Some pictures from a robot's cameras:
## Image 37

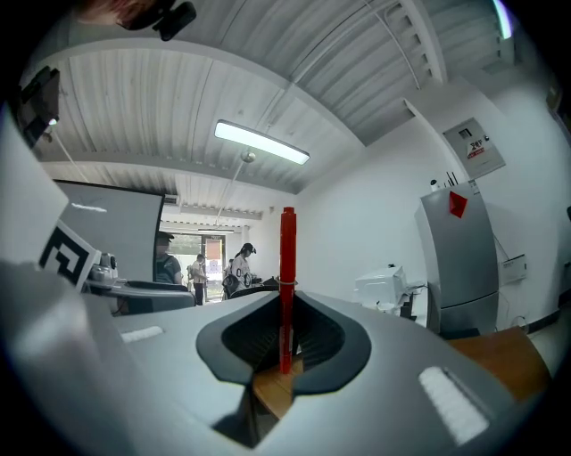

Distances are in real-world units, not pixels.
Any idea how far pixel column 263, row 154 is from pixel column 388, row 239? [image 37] I'd say 2.13 meters.
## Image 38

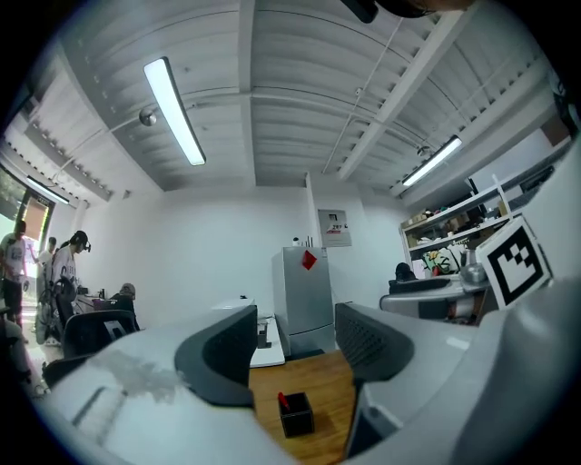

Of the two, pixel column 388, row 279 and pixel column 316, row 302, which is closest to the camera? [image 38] Pixel column 316, row 302 is the nearer one.
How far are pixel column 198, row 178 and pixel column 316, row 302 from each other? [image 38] It's about 2.55 meters.
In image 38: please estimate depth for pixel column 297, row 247 It's roughly 1.35 meters from the lens.
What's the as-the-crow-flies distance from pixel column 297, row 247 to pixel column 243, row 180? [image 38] That's roughly 1.55 meters.
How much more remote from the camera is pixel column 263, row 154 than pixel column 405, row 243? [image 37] 0.74 meters more distance.
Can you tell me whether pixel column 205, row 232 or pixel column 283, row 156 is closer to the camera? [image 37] The closer one is pixel column 283, row 156.
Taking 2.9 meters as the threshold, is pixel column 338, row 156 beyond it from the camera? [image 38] nope
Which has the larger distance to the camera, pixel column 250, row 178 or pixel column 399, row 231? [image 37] Looks like pixel column 250, row 178.
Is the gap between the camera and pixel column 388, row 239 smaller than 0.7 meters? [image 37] nope
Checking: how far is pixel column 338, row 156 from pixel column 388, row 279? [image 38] It comes to 2.23 meters.
